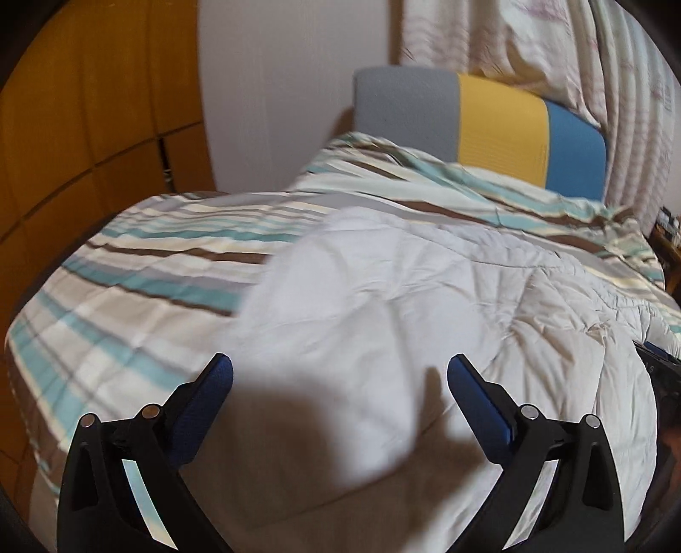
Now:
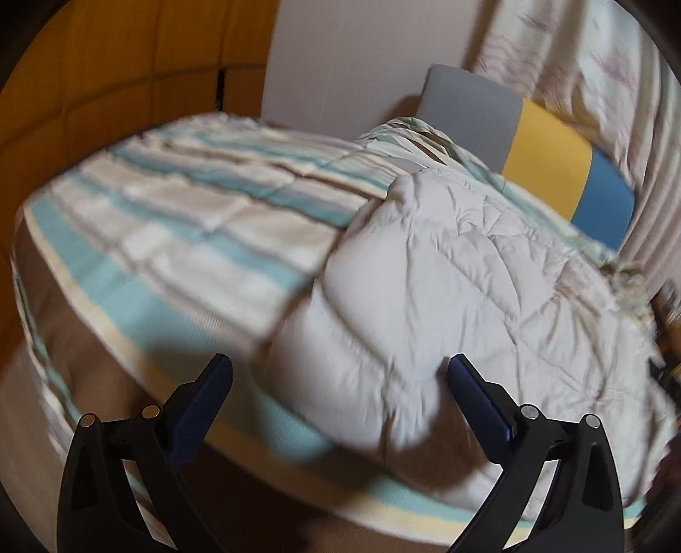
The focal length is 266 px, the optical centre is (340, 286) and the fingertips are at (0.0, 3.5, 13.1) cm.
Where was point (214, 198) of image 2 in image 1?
[141, 305]
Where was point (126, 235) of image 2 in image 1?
[79, 361]
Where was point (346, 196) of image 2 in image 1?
[257, 270]
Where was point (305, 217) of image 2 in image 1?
[213, 313]
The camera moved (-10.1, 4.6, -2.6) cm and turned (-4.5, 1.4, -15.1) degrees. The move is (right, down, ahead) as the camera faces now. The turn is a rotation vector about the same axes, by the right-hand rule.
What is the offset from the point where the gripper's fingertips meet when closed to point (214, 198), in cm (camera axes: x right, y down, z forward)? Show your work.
In image 1: (141, 305)
Lens distortion: too large to triangulate
Depth by eye ≈ 27.7 cm
Right of the camera ≈ -15.0 cm
Down from the camera ≈ -10.5 cm
From the fingertips = (right, down, depth) − fingertips = (-15.0, -10.5, 27.7) − (0.0, 3.5, 13.1) = (-15.0, -14.0, 14.6) cm
Would the fingertips close on that exact spot? no
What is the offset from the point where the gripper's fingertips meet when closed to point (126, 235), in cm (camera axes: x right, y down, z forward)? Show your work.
In image 1: (79, 361)
Lens distortion: too large to triangulate
Depth by eye ≈ 20.9 cm
Right of the camera ≈ -22.8 cm
Down from the camera ≈ -5.4 cm
From the fingertips = (right, down, depth) − fingertips = (-22.8, -5.4, 20.9) − (0.0, 3.5, 13.1) = (-22.8, -8.9, 7.8) cm
Would the fingertips close on that exact spot? no
